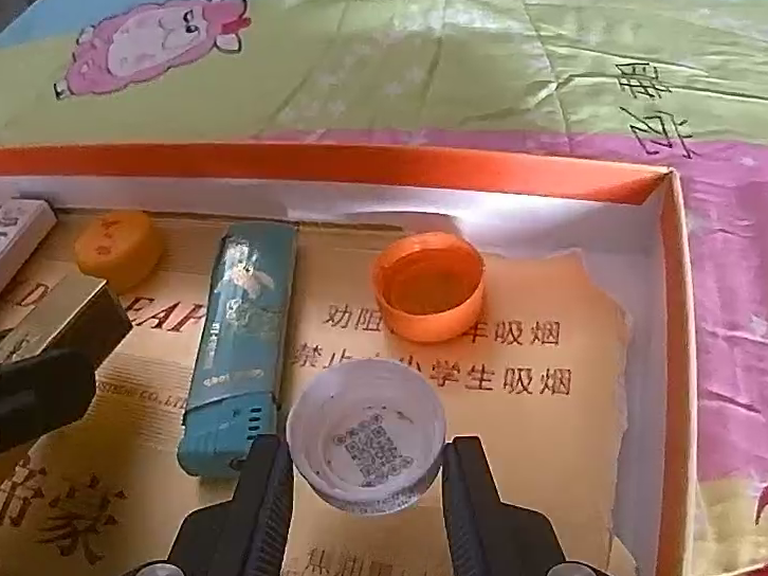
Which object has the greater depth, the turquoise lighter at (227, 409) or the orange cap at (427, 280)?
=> the orange cap
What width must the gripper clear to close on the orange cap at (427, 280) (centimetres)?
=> 2.9 cm
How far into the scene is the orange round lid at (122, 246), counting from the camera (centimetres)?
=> 19.9 cm
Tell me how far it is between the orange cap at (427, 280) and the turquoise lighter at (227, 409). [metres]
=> 0.063 m
